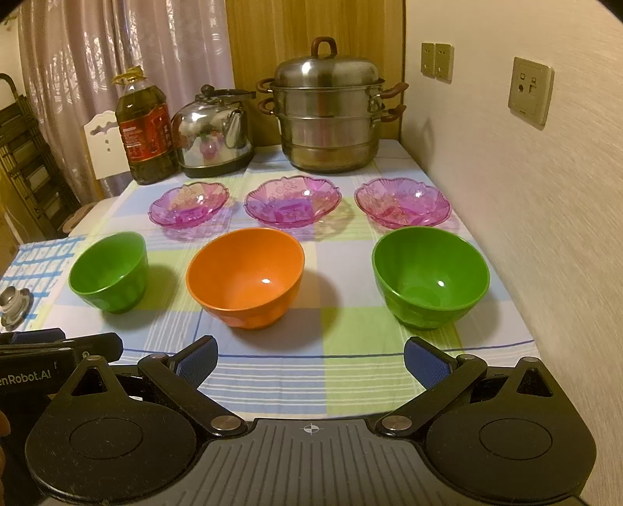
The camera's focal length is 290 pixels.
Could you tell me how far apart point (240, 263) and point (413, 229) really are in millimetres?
approx. 248 mm

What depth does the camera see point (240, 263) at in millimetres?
approx. 408 mm

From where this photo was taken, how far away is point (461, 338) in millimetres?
approx. 338 mm

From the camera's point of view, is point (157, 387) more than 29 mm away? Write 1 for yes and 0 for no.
1

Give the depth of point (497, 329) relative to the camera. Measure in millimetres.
approx. 340 mm

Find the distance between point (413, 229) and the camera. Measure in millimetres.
approx. 386 mm

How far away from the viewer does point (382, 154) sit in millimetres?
approx. 782 mm

